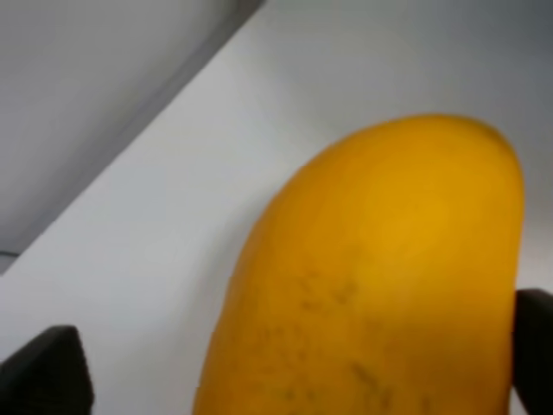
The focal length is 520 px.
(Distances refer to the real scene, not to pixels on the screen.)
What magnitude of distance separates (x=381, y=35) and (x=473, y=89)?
0.032m

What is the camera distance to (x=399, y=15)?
0.515ft

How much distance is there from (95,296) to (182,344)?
0.108 ft

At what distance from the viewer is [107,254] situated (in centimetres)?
16.6

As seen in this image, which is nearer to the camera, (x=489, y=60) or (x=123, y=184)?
(x=489, y=60)

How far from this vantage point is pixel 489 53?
0.147 m

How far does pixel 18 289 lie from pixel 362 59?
131 mm

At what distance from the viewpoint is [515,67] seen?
14.5cm

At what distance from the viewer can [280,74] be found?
0.163 meters

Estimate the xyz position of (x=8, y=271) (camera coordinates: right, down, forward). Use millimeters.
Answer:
(-90, 20, 174)

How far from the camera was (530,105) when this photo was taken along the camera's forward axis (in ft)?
0.465

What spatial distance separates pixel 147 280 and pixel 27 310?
4.2 centimetres

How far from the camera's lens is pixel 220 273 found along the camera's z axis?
155 millimetres

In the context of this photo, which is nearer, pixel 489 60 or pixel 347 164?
pixel 347 164

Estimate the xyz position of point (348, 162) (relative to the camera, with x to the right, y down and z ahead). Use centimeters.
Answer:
(1.3, -0.9, 10.1)

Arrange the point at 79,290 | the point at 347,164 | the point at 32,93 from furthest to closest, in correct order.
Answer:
the point at 79,290 > the point at 32,93 > the point at 347,164

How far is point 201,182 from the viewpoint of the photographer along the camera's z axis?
162mm
